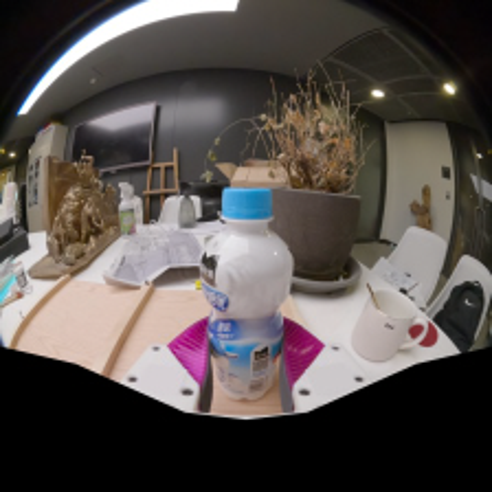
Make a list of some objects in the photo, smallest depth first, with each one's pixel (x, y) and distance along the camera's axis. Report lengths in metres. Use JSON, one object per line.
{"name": "white mug", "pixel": [383, 323], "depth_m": 0.178}
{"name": "gray plant pot", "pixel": [319, 229], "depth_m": 0.341}
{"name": "white spray bottle", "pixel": [126, 209], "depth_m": 0.637}
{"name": "cardboard box", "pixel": [253, 172], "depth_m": 0.725}
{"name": "white chair", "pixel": [170, 211], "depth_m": 1.684}
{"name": "black television", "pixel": [124, 139], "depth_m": 1.795}
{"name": "wooden easel", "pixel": [148, 192], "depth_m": 2.093}

